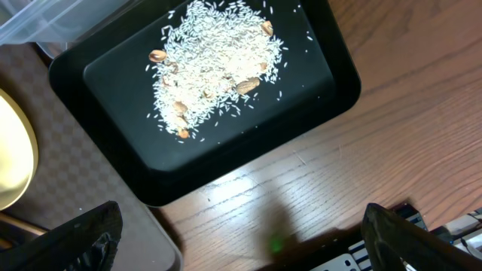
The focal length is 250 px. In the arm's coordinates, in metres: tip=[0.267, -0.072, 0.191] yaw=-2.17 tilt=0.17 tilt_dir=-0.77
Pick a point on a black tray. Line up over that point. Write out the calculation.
Black tray: at (101, 81)
Where the gripper would land: (234, 120)
Gap right in the image ~ -0.153 m
Gap up in the image ~ 0.046 m
Image right, in the arm's axes = (cos(yaw), sin(yaw)) = (cos(-2.17), sin(-2.17)) = (-0.564, -0.826)
Image up, in the arm's axes = (-sin(yaw), cos(yaw)) = (0.826, -0.564)
Move = gap right * image right + gap up * image up = -0.153 * (-0.564, -0.826) + 0.046 * (0.826, -0.564) = (0.124, 0.100) m
Target = tip + move = (0.267, -0.072) + (0.124, 0.100) = (0.391, 0.028) m
Length of the move = sqrt(0.124**2 + 0.100**2) = 0.159 m
Lined up before moving (within 0.02 m)? 0.159 >= 0.02, so no
